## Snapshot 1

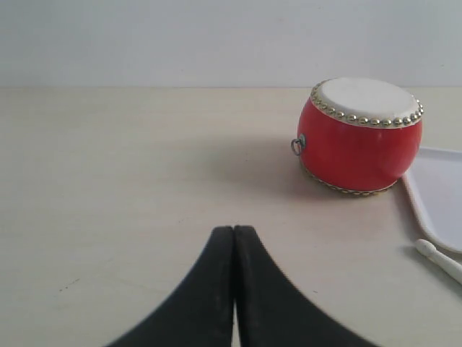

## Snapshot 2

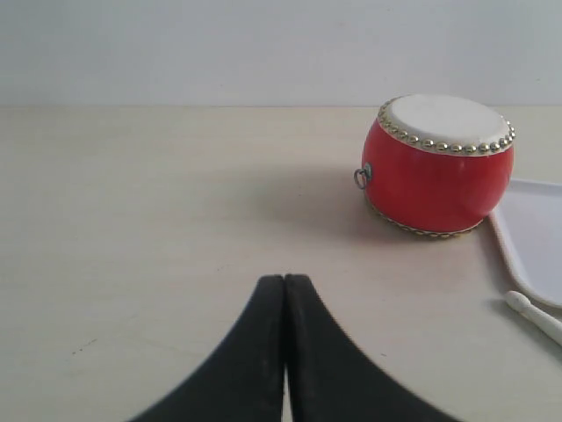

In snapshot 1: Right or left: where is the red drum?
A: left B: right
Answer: B
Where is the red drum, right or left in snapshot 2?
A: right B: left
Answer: A
